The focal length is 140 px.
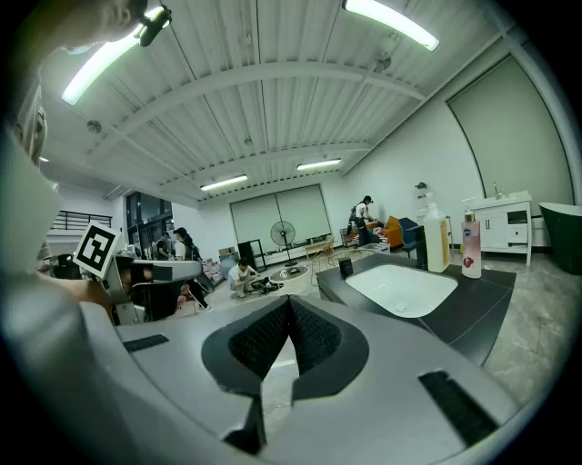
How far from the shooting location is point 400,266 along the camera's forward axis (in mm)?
576

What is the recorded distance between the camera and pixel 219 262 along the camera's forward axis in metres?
4.38

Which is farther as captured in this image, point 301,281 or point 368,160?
point 368,160

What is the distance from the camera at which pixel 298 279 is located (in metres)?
1.76

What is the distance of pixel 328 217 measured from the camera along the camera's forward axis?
16.295 ft

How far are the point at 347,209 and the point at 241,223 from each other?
401.0 centimetres

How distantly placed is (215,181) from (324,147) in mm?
2977

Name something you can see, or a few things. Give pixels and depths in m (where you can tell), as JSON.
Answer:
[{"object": "pink bottle", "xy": [470, 244]}, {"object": "white bottle", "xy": [436, 239]}, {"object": "basin", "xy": [399, 289], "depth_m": 0.412}]

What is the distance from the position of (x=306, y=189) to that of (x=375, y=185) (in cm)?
242.1

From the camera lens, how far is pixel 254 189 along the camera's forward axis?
187.78 inches

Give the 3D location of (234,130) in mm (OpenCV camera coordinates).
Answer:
(-953, -1687, 1908)

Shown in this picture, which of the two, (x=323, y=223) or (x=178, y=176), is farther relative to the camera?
(x=323, y=223)

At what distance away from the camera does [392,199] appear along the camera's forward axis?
305.1 centimetres

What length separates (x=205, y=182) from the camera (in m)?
3.31

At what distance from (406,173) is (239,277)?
4.21 meters

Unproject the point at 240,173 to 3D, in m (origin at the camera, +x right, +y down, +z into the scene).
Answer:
(-1.392, -1.567, 3.509)

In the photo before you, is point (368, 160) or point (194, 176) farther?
point (368, 160)

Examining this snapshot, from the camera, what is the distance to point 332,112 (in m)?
1.93
